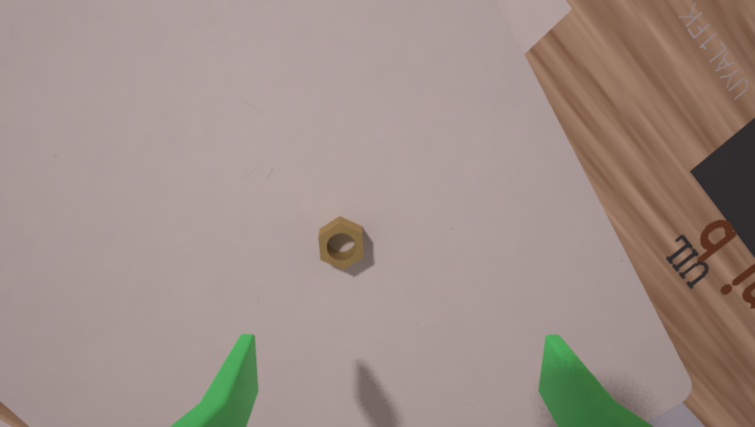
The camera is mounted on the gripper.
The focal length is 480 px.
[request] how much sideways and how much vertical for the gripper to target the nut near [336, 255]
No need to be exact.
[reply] 2 cm to the left, 1 cm up
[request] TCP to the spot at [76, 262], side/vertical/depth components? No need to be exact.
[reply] 12 cm to the left, 1 cm up, 6 cm forward
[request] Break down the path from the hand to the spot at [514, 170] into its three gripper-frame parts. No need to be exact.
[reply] 5 cm to the right, 4 cm up, 6 cm forward
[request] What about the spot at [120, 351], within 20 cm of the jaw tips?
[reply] yes
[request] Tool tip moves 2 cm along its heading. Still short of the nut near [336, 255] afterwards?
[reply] yes
